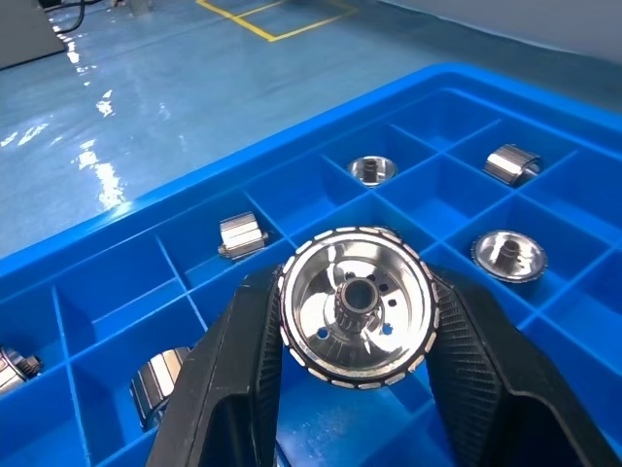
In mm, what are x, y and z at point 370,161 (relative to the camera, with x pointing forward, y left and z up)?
(235, -40, 44)

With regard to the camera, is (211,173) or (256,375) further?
(211,173)

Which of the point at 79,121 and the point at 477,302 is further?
the point at 79,121

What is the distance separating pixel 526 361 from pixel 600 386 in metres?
0.10

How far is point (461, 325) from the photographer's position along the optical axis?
7.4 centimetres

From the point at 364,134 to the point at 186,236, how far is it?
0.407 feet

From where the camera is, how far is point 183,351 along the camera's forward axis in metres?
0.16

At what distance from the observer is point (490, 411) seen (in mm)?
64

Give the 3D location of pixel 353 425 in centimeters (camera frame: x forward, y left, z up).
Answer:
(15.4, -1.9, -7.7)

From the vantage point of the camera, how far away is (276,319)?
0.08 meters

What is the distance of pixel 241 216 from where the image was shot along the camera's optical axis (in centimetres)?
20.9

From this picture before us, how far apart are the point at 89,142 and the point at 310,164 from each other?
0.945ft

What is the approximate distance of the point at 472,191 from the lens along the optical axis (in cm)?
21.3

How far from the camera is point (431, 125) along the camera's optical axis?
0.26m

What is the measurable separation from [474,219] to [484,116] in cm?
8.5

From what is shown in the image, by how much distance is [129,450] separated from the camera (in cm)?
12.8

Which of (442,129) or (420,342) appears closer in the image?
(420,342)

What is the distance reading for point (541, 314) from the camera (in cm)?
14.1

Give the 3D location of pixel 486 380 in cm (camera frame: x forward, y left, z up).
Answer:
(6.5, -3.1, -2.5)

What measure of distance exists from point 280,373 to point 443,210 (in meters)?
0.17

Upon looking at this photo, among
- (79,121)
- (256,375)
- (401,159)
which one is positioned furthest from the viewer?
(79,121)

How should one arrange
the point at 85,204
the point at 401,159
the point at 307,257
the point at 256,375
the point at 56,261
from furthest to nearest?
the point at 85,204, the point at 401,159, the point at 56,261, the point at 307,257, the point at 256,375

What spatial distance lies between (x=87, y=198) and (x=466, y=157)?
11.70 inches
